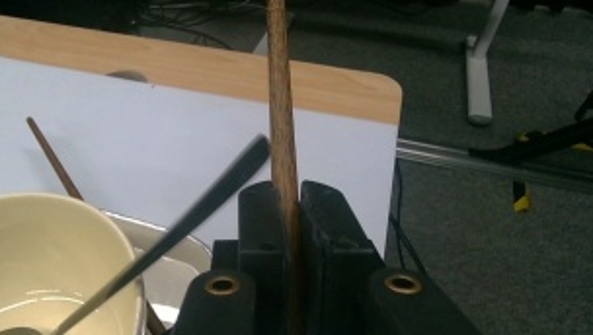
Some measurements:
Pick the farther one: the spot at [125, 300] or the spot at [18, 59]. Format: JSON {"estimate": "spot at [18, 59]"}
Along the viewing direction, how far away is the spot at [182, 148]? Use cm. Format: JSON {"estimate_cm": 30.1}
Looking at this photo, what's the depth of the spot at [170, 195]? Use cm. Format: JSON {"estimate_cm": 27.0}
